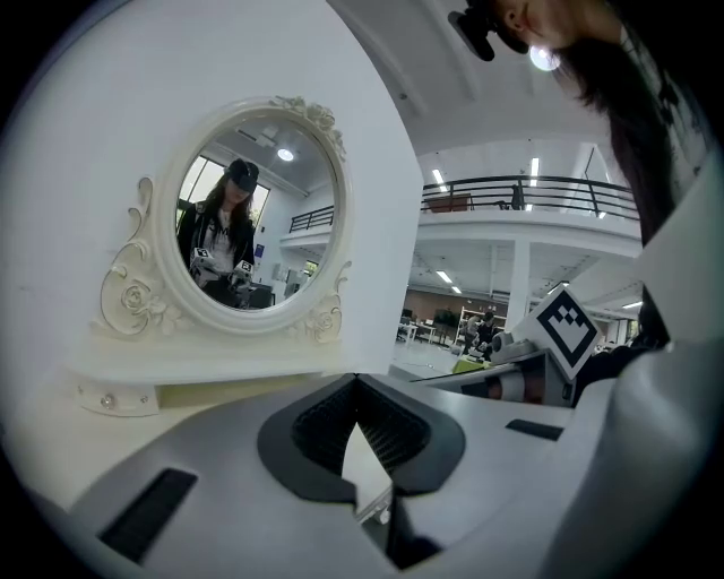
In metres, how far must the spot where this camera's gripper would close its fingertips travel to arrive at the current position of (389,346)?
0.969

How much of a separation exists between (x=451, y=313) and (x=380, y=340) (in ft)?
17.145

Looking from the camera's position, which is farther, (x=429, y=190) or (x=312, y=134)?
(x=429, y=190)

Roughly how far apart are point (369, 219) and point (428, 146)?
194.63 inches

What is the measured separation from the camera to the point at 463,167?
3.837 meters

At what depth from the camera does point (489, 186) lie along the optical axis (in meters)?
2.620

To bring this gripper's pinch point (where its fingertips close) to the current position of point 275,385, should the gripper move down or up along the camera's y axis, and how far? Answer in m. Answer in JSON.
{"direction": "down", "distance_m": 0.208}

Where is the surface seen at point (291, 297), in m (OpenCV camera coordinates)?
(-0.202, 0.026, 0.488)

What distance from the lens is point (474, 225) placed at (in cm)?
244.5

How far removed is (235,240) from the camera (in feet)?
1.188

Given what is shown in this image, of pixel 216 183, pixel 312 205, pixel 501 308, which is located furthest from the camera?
pixel 501 308

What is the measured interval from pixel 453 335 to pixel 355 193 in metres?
5.914

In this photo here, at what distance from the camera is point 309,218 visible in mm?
507

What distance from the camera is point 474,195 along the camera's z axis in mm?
2788

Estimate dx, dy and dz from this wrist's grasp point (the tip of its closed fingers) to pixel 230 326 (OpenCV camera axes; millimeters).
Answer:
(-311, 34, 232)

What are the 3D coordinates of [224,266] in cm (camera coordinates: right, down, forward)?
(-32.5, -5.6, 34.8)

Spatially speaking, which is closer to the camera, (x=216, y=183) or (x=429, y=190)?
(x=216, y=183)

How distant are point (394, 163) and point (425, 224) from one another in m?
2.692

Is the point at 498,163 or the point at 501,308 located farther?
the point at 501,308

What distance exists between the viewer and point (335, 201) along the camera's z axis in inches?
21.98

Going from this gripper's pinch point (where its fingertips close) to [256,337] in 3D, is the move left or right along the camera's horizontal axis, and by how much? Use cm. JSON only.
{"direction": "left", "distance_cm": 27.7}

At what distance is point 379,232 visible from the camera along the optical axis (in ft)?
2.474

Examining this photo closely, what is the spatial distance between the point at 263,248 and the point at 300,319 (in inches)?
9.16

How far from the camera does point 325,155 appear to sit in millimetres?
479

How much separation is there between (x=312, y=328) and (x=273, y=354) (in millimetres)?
146

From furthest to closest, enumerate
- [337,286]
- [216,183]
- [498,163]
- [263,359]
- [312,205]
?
[498,163], [337,286], [312,205], [263,359], [216,183]

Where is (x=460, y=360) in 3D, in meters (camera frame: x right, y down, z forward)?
(1.797, 1.252, 2.621)
